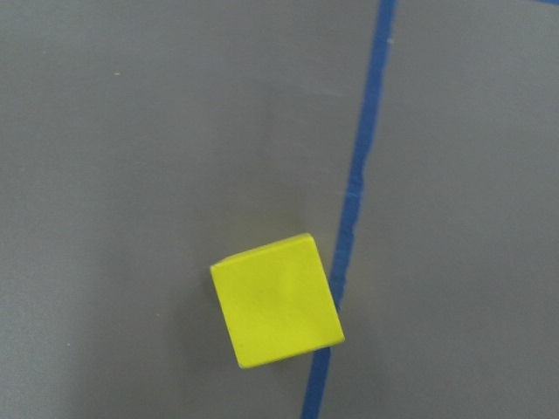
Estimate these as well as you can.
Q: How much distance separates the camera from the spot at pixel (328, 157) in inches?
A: 9.5 inches
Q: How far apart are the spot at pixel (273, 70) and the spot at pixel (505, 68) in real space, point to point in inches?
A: 5.4 inches
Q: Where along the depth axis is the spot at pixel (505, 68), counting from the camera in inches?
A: 9.4 inches
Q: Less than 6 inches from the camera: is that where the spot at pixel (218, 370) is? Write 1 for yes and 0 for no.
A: 0
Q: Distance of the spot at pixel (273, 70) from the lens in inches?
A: 9.5 inches
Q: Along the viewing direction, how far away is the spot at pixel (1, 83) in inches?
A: 9.6 inches
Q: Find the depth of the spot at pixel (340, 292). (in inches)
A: 9.5 inches
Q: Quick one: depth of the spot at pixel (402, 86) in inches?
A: 9.4 inches
